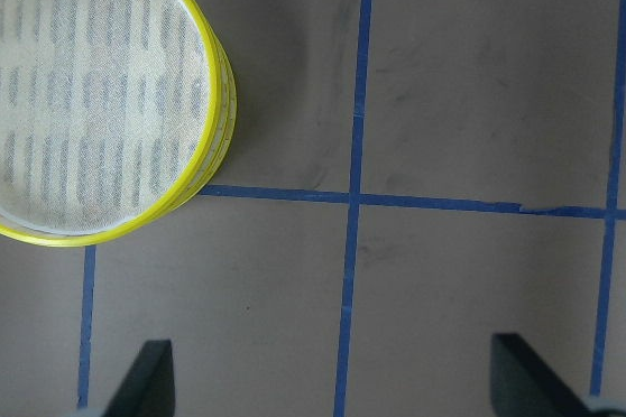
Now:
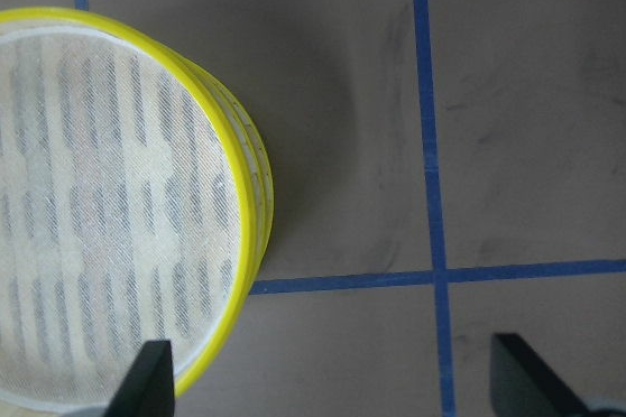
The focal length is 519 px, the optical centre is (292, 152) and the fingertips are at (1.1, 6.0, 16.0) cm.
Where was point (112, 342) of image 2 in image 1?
[98, 191]
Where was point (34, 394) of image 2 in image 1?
[32, 220]
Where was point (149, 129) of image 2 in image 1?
[151, 37]
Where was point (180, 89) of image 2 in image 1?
[179, 11]
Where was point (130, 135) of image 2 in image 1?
[137, 40]
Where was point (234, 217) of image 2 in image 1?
[204, 109]
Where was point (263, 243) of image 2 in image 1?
[222, 139]
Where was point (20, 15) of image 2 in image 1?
out of view
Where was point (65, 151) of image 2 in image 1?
[86, 45]
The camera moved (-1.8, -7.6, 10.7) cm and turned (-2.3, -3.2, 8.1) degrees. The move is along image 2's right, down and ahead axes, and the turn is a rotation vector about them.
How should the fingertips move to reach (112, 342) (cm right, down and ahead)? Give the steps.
Same point in image 1: (98, 191)
Lens distortion: small
Without the rotation = (98, 191) rotated by (2.3, 3.2, -8.1) degrees = (137, 194)
Shift in y = 194 - 342 = -148 px
Pixels from centre = 194 - 152 = 42 px
Depth = (focal length · move down - pixels from centre · move ahead) / shift = (519 · (-7.6) - 42 · 10.7) / (-148) = (-3944.4 - 449.4) / (-148) = -4393.8 / (-148) = 29.7 cm
Right of the camera = (x - centre x) · depth / focal length = (112 - 292) · 29.7 / 519 = -10.3 cm
Down from the camera = (y - centre y) · depth / focal length = (342 - 152) · 29.7 / 519 = 10.9 cm
Offset = (right, down, depth) - fingertips = (-10.3, 10.9, 29.7) - (1.1, 6.0, 16.0) = (-11.4, 4.9, 13.7) cm
Between the fingers? no
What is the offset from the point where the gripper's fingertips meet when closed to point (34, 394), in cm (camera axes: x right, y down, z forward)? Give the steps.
Same point in image 1: (32, 220)
Lens distortion: small
Without the rotation = (32, 220) rotated by (2.3, 3.2, -8.1) degrees = (79, 230)
Shift in y = 230 - 394 = -164 px
Pixels from centre = 230 - 152 = 78 px
Depth = (focal length · move down - pixels from centre · move ahead) / shift = (519 · (-7.6) - 78 · 10.7) / (-164) = (-3944.4 - 834.6) / (-164) = -4779 / (-164) = 29.1 cm
Right of the camera = (x - centre x) · depth / focal length = (34 - 292) · 29.1 / 519 = -14.5 cm
Down from the camera = (y - centre y) · depth / focal length = (394 - 152) · 29.1 / 519 = 13.6 cm
Offset = (right, down, depth) - fingertips = (-14.5, 13.6, 29.1) - (1.1, 6.0, 16.0) = (-15.6, 7.6, 13.1) cm
Between the fingers? no
